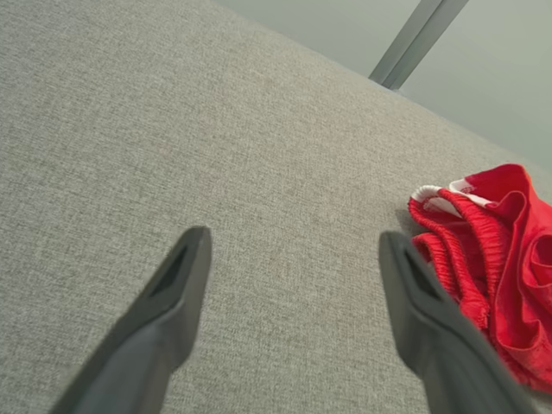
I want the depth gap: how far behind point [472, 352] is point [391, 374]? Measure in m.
0.132

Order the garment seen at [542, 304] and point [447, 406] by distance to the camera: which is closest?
point [447, 406]

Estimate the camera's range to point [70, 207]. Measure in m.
0.185

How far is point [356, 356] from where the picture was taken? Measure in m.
0.204

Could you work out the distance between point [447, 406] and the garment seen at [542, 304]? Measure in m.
0.197

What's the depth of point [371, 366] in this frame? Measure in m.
0.204

